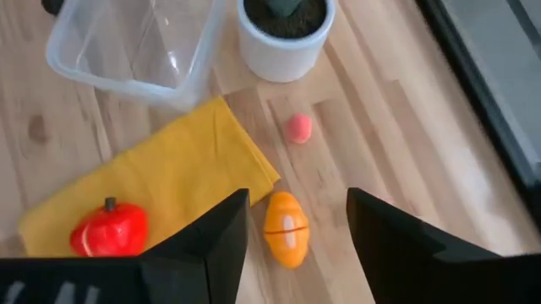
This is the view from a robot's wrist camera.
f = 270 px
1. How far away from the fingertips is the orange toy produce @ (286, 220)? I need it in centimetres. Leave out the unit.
15.8
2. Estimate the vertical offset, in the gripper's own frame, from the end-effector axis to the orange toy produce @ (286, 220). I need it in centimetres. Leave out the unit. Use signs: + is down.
9.6
